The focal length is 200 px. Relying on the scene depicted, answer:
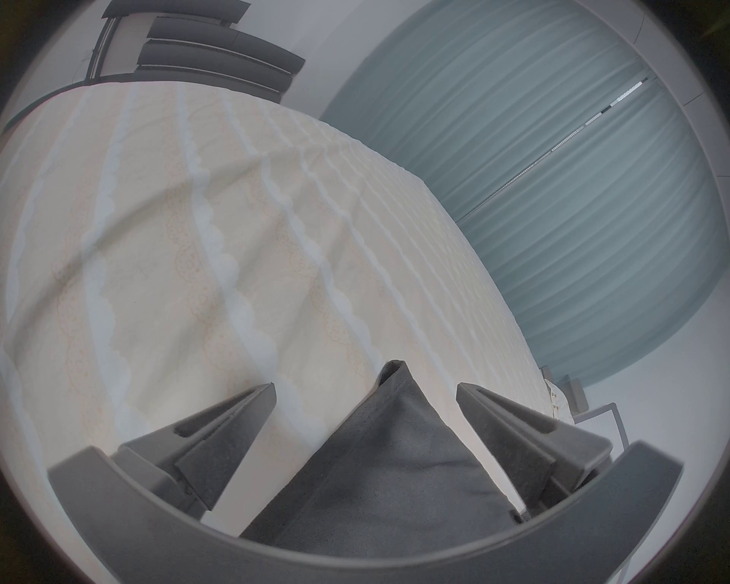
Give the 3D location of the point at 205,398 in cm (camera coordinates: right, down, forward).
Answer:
(-7.5, 5.0, 7.1)

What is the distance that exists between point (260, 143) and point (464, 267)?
55.7 cm

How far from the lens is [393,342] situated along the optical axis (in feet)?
0.580

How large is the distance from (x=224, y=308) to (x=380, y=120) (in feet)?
6.338

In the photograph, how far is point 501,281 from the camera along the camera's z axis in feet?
3.958

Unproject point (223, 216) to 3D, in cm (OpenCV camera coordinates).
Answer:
(-10.4, -5.6, 12.2)

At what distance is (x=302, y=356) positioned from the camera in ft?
0.380

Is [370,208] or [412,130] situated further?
[412,130]

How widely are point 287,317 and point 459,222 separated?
143.6 centimetres

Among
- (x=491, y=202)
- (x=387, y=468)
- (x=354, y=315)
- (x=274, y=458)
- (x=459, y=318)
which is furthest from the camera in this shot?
(x=491, y=202)

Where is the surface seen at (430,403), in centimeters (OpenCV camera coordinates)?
(6.0, 10.1, 15.9)

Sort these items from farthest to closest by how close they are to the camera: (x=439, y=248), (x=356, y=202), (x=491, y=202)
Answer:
(x=491, y=202), (x=439, y=248), (x=356, y=202)

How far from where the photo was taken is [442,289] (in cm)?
32.3

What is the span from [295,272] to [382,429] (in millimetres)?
127

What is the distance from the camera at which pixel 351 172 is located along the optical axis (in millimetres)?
331

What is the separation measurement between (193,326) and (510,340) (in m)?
0.758

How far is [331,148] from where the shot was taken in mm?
337

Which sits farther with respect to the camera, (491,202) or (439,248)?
(491,202)

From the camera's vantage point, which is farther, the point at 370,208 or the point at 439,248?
the point at 439,248

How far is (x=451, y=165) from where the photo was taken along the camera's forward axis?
3.839 feet

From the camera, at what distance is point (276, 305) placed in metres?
0.121

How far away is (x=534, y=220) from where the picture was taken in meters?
0.987
